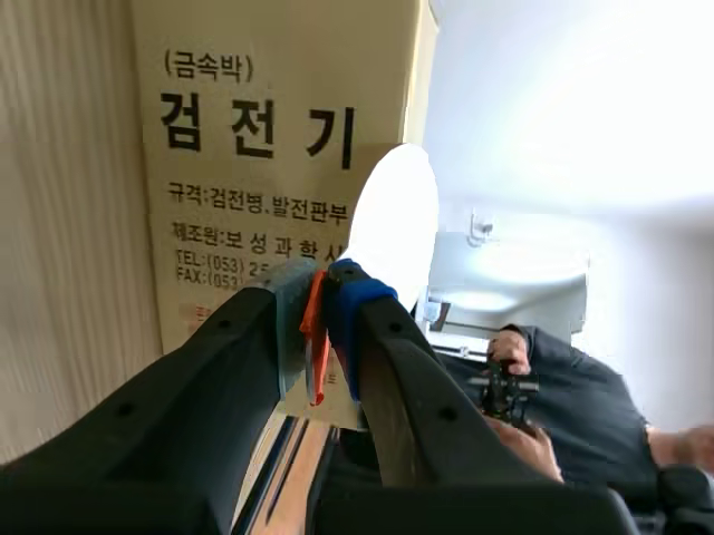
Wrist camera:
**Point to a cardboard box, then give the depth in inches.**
(258, 134), 6.1 inches

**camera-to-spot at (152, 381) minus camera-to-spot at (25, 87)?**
about -2.0 inches

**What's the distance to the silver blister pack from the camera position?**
I can't see the silver blister pack here.

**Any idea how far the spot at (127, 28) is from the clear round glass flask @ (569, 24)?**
I can't spot any clear round glass flask.

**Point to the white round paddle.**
(393, 213)

